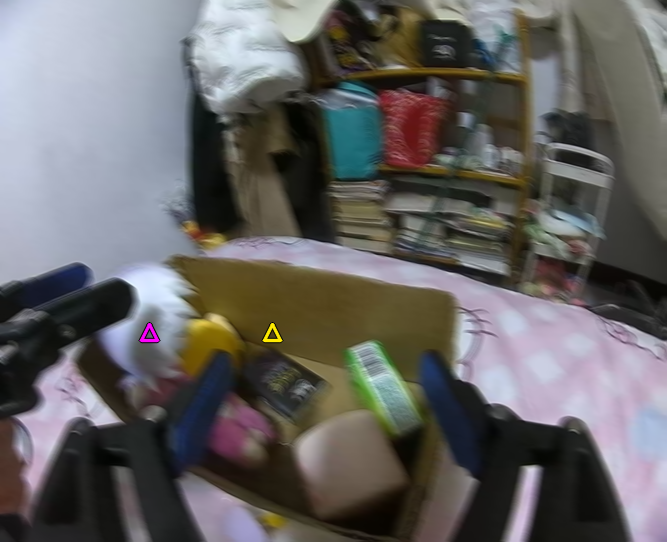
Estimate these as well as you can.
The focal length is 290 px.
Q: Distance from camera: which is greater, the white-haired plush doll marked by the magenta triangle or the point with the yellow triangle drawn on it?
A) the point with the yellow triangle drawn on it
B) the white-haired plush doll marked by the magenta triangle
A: A) the point with the yellow triangle drawn on it
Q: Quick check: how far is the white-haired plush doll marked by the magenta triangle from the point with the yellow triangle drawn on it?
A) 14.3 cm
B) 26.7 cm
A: A) 14.3 cm
